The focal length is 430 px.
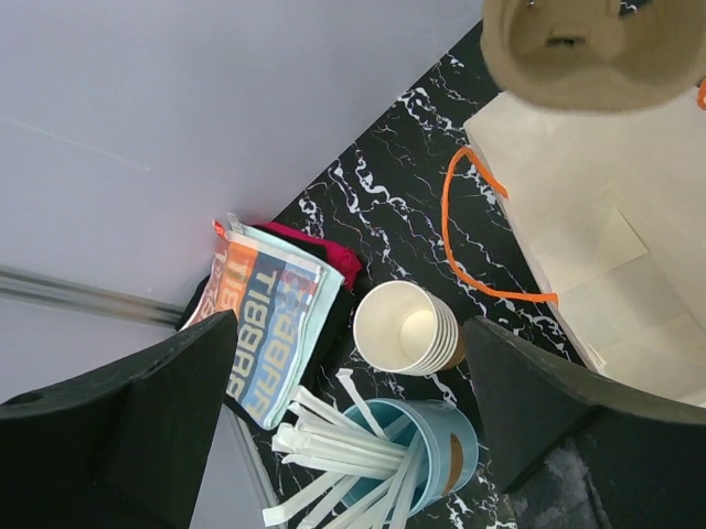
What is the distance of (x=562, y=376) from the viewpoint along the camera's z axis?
9.1cm

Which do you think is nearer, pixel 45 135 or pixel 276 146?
pixel 45 135

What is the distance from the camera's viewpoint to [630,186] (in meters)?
0.451

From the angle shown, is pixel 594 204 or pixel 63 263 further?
pixel 63 263

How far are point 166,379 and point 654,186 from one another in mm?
494

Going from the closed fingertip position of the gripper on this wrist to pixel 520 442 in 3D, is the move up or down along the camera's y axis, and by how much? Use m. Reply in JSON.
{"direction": "down", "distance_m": 0.022}

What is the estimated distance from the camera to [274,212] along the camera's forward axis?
0.735m

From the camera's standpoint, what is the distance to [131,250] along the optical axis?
64.1cm

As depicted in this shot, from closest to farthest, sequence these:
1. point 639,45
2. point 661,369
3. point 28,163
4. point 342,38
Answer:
point 639,45
point 661,369
point 28,163
point 342,38

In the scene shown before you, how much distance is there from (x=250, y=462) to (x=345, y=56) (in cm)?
60.1

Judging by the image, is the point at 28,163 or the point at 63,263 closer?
the point at 28,163

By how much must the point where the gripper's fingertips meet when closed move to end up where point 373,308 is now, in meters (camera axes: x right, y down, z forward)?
(0.022, 0.022, 0.303)

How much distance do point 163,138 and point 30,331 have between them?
30.6 cm

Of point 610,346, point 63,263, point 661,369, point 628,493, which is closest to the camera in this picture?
point 628,493

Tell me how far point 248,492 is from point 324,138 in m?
0.546

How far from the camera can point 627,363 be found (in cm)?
44.0

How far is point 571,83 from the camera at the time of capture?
180 millimetres

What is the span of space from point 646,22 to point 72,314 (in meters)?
0.718

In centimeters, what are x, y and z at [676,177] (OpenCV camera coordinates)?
(31.2, -8.8, 41.1)

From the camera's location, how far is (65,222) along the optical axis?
1.819 feet

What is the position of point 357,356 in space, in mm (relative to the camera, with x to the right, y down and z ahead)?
(5, 122, 597)

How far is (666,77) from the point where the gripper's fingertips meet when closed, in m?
0.171

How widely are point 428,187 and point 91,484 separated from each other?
0.584 meters

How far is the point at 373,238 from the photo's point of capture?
0.636 metres

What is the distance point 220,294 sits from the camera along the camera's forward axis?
0.695 m

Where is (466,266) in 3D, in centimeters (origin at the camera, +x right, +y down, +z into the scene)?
(14.3, -0.3, 55.4)

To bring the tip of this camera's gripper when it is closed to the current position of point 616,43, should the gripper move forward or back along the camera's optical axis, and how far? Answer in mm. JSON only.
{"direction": "forward", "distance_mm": 58}
